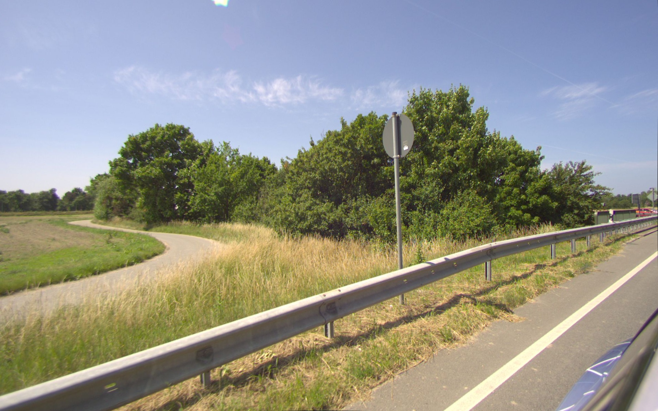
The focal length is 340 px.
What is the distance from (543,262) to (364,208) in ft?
29.5

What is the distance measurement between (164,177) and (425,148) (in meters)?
30.0

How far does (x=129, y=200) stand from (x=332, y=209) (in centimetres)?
4235

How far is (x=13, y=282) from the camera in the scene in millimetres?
9901

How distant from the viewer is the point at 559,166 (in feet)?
99.1

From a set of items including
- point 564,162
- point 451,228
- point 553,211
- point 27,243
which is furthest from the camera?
point 564,162

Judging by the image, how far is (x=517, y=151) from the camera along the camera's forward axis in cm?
2832

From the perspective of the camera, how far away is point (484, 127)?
1753 cm

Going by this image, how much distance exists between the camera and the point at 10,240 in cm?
2572

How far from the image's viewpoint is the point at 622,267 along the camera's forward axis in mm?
7997

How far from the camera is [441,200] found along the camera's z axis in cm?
1981

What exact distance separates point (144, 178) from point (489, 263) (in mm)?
34739

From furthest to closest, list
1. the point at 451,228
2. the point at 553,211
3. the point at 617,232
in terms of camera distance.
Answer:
the point at 553,211 → the point at 617,232 → the point at 451,228

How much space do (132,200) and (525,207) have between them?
48.7 metres

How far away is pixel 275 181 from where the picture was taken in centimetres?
2965

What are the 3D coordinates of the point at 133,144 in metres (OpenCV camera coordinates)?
(-20.48, -5.91, 36.40)

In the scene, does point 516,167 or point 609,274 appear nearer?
point 609,274

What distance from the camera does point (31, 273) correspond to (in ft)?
36.3

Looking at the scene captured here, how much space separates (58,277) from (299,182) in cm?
1252

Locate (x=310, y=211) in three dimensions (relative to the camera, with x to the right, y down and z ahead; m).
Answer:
(-0.69, 0.46, 16.83)

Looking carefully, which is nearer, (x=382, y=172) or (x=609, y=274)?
(x=609, y=274)

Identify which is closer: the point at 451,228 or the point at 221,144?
the point at 451,228

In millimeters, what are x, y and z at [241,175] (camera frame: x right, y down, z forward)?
(-8496, -2556, 34606)
